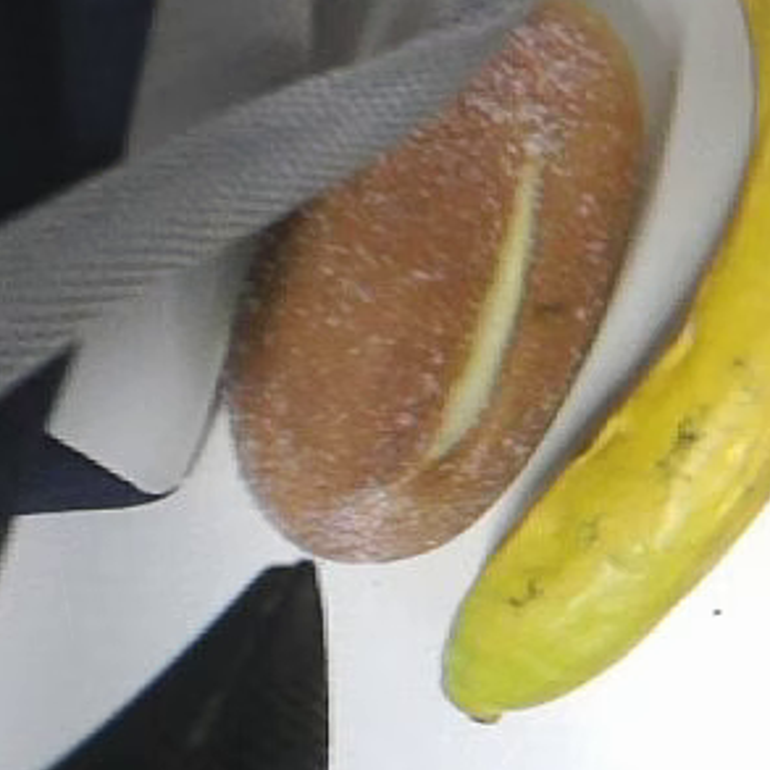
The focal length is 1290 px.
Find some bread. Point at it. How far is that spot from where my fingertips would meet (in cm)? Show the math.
Where the fingertips would meet: pixel (558, 651), depth ≈ 12.1 cm
Bread: pixel (421, 311), depth ≈ 25.2 cm
Forward = object depth - fingertip depth = 25.2 - 12.1 = 13.1 cm
Right of the fingertips ≈ -2.8 cm
Down from the fingertips ≈ -3.9 cm
Distance = √(forward² + right² + down²) = √(13.1² + (-2.8)² + (-3.9)²) = 14.0 cm
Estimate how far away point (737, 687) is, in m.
0.314
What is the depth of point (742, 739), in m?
0.316
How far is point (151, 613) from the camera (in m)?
0.368
